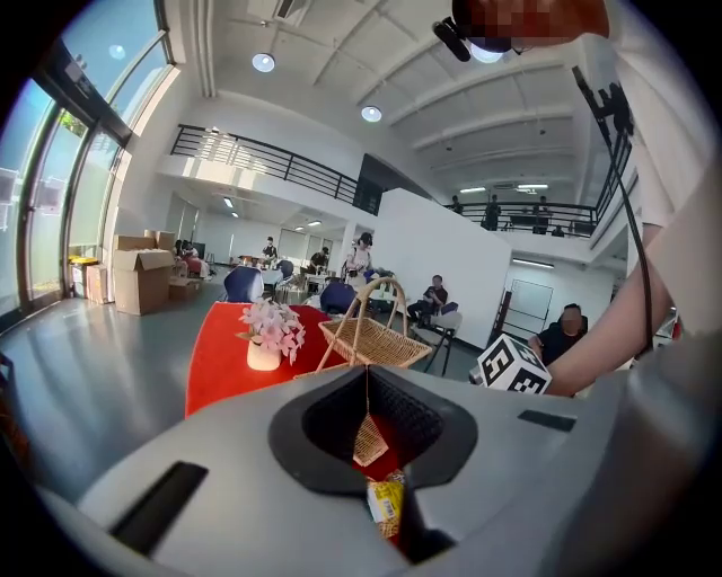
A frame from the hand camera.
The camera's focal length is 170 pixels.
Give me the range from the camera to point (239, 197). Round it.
roughly 381cm
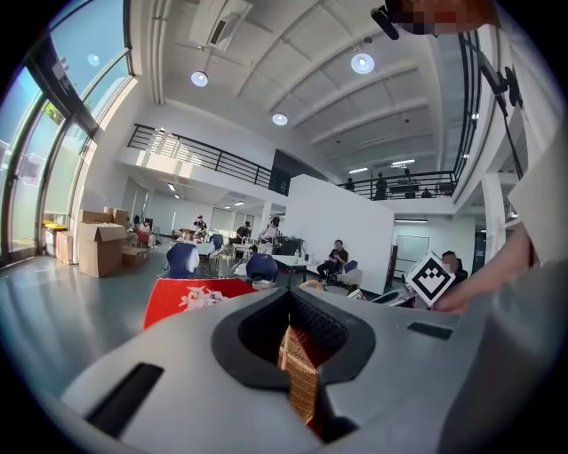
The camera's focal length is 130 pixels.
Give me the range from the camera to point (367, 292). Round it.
roughly 279cm
